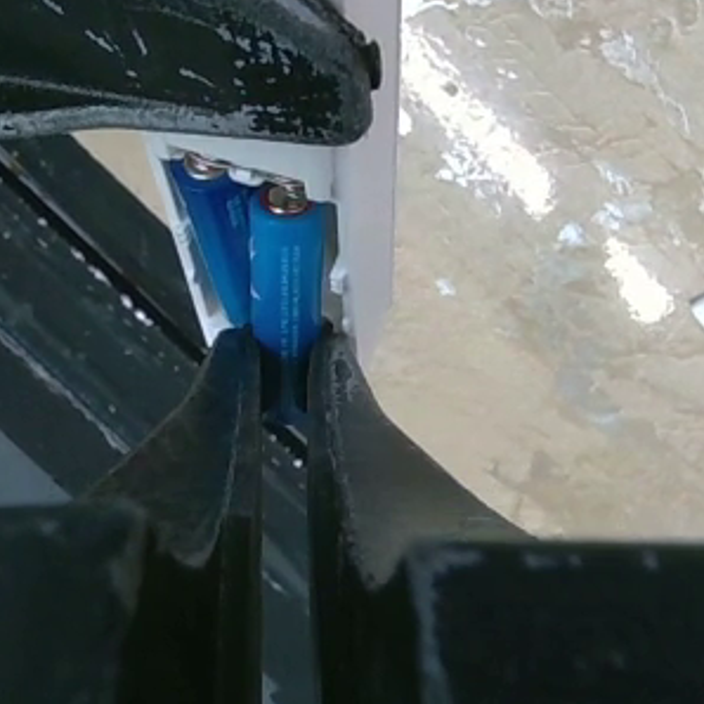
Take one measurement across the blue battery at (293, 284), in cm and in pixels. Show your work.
Actual span ≈ 1.0 cm
Endpoints: (251, 284), (324, 284)
Apparent span = 324 − 251 = 73 px
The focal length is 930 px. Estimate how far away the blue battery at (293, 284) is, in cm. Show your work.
Distance from the camera = focal length × actual span ÷ apparent span = 930 × 1.0 ÷ 73 = 12.7 cm
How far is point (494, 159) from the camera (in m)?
0.35
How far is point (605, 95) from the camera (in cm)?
33.0
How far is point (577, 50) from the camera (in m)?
0.33
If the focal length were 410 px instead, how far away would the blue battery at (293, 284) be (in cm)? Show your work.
Distance from the camera = focal length × actual span ÷ apparent span = 410 × 1.0 ÷ 73 = 5.6 cm
